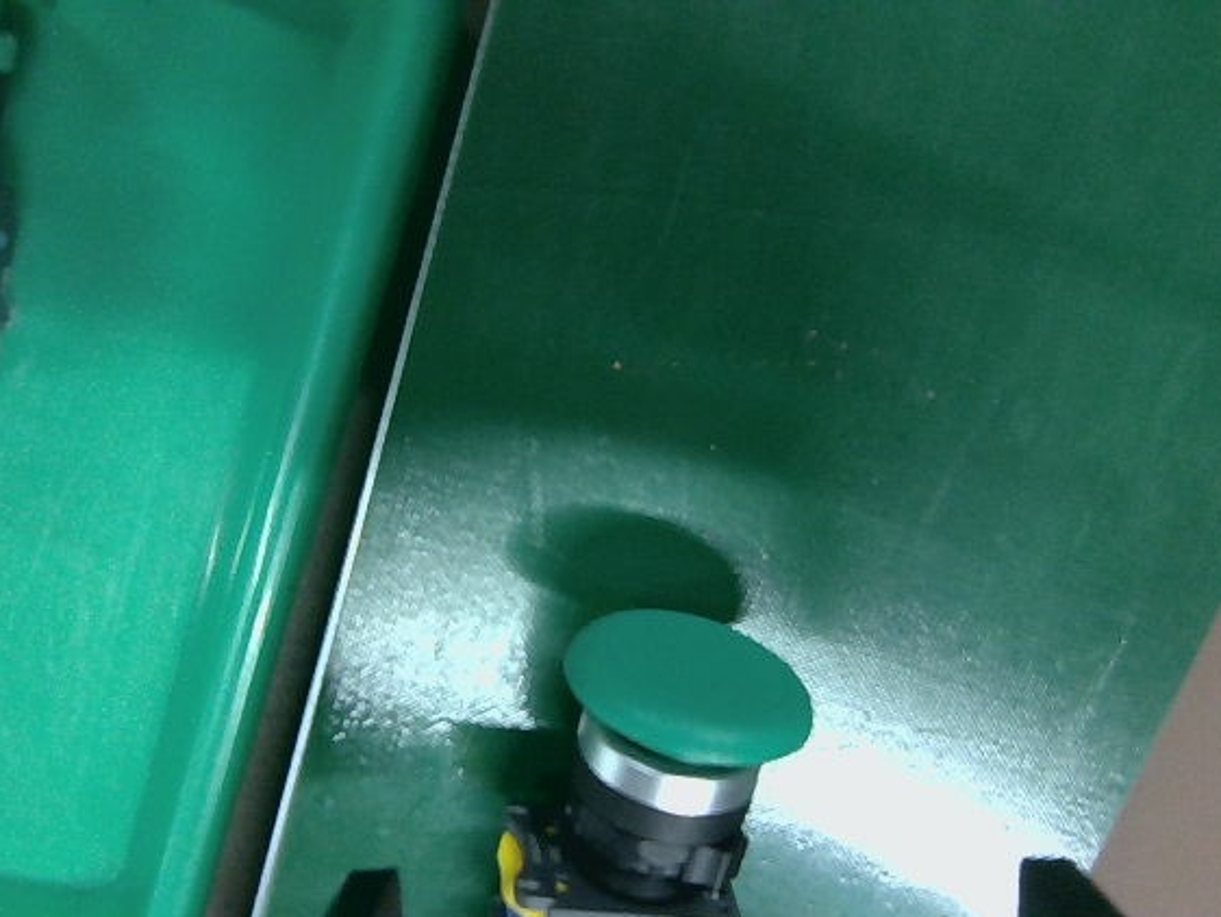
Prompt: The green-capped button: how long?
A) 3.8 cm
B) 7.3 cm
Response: A

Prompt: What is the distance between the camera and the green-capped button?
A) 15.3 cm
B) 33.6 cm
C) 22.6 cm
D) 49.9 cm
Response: A

